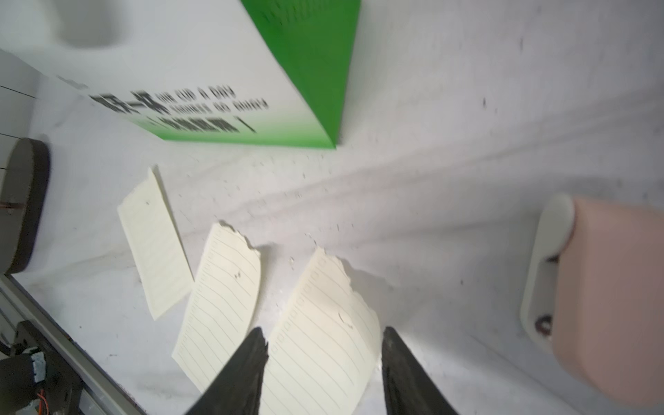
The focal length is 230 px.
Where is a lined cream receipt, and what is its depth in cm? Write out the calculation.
Location: (222, 300)
Opposite edges: (197, 387), (241, 235)
Span in the image = √((241 − 197)² + (387 − 235)²) = 158 px
Actual span ≈ 13.1 cm
Depth = focal length × actual span / span in the image = 230 × 13.1 / 158 = 19.1 cm
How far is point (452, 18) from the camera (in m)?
0.139
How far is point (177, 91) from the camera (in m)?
0.136
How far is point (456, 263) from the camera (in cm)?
12.7
